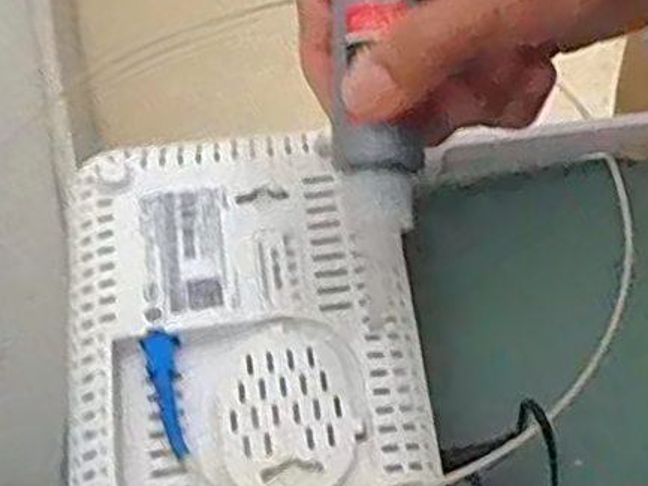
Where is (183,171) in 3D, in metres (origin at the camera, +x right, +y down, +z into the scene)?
(-0.051, -0.026, 0.360)

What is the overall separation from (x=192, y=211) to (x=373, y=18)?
0.352ft

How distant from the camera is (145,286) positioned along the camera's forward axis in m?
0.34

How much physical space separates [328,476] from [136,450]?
0.214 feet

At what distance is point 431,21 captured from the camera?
0.885 feet

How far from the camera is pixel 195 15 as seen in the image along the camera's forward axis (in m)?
1.24

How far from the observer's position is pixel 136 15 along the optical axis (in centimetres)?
122.8

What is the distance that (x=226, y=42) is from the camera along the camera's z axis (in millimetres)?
1250

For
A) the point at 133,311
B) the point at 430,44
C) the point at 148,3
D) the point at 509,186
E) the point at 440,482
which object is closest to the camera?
the point at 430,44

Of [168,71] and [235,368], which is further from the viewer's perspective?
[168,71]

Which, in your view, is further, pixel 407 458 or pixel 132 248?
pixel 132 248

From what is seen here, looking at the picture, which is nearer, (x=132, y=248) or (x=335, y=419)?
(x=335, y=419)

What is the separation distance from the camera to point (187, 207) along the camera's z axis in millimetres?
352

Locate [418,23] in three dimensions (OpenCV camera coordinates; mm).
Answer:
(27, -63, 271)

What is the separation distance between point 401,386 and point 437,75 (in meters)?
0.11

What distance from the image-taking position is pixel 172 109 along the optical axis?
124.7 centimetres

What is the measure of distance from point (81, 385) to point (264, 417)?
6.2cm

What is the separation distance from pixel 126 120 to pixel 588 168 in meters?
0.92

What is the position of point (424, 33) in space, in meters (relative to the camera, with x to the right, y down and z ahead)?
(0.029, -0.059, 0.270)

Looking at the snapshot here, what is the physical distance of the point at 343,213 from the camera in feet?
1.14

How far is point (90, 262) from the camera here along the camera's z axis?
34.4 cm

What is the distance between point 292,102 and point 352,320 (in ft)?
3.20

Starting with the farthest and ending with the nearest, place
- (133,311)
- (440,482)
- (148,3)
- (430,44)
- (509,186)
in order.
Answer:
(148,3)
(509,186)
(133,311)
(440,482)
(430,44)
